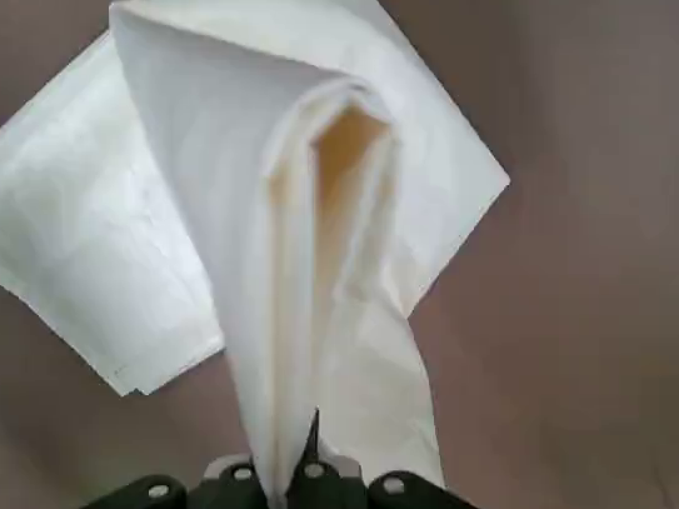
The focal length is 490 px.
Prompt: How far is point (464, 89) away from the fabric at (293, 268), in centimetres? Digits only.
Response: 27.1

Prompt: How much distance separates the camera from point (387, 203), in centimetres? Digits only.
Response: 19.1

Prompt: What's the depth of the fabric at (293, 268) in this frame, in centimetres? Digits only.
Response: 11.5

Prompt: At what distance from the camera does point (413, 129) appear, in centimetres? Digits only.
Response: 34.1

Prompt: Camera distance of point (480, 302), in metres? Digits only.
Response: 0.413

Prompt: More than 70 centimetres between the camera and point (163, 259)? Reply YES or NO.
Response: NO

